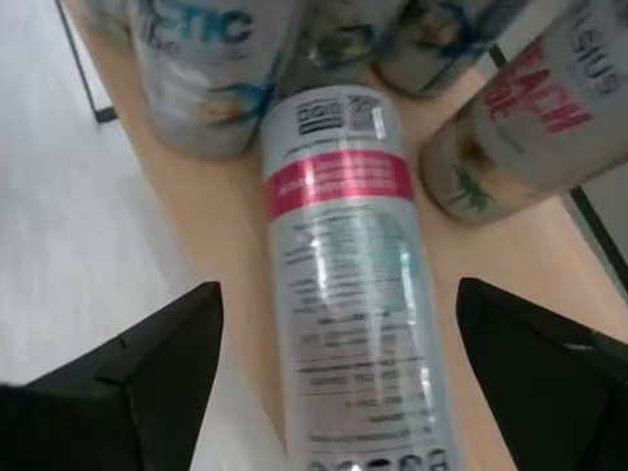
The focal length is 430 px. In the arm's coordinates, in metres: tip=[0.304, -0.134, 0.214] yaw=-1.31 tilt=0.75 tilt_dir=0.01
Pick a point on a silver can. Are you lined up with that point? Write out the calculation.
Silver can: pixel (212, 43)
Going straight down, the gripper lands at: (316, 321)
Gap right in the picture ≈ -0.037 m
Gap up in the picture ≈ 0.069 m
Picture right, in the arm's axes = (cos(yaw), sin(yaw)) = (cos(-1.31), sin(-1.31)) = (0.258, -0.966)
Picture up, in the arm's axes = (-sin(yaw), cos(yaw)) = (0.966, 0.258)
Move = gap right × picture right + gap up × picture up = -0.037 × (0.258, -0.966) + 0.069 × (0.966, 0.258) = (0.057, 0.054) m
Target = tip + move = (0.304, -0.134) + (0.057, 0.054) = (0.361, -0.080) m
Distance to move = √(0.057² + 0.054²) = 0.079 m
Lined up (within 0.02 m)? 0.079 ≥ 0.02, so no
